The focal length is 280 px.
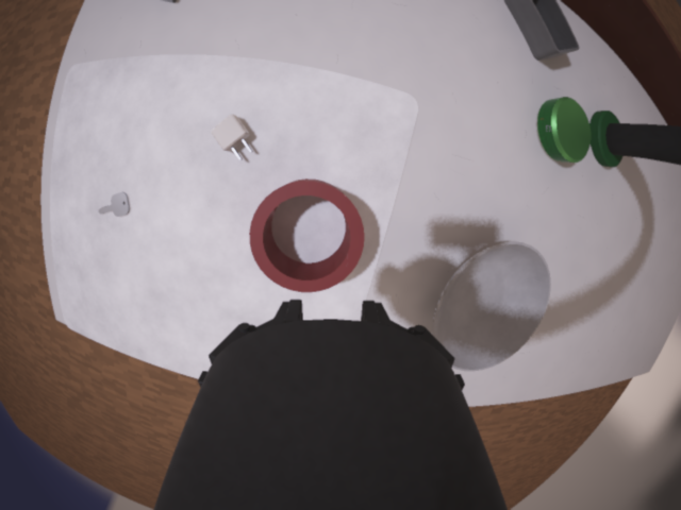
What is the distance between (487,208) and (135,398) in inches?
83.51

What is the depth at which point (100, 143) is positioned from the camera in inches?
8.94

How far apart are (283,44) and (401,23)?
0.127 m

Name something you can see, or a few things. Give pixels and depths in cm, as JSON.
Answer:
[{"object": "can", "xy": [564, 130], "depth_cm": 23.1}, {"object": "key", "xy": [117, 205], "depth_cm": 25.0}, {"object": "bowl", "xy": [493, 305], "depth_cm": 32.8}, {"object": "plug", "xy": [231, 134], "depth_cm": 23.0}, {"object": "tray", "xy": [538, 31], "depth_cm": 19.5}]

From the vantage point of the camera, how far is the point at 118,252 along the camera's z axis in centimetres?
27.0

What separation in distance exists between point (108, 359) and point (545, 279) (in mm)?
2050

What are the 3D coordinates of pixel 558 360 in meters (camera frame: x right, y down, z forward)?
(0.420, 0.204, 0.394)

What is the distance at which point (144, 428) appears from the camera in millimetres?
1433

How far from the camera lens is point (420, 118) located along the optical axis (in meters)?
0.256

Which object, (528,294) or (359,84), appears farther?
(528,294)

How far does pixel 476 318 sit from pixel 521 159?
0.211 m

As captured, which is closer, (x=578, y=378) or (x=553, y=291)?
(x=553, y=291)

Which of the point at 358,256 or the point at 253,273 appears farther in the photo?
the point at 253,273

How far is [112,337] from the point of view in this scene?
0.306m

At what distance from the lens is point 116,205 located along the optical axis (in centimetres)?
25.0

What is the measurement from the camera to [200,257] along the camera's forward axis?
0.925 feet

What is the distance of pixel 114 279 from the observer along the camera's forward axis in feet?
0.919

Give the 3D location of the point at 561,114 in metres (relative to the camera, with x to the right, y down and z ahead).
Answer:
(0.260, -0.166, 0.225)
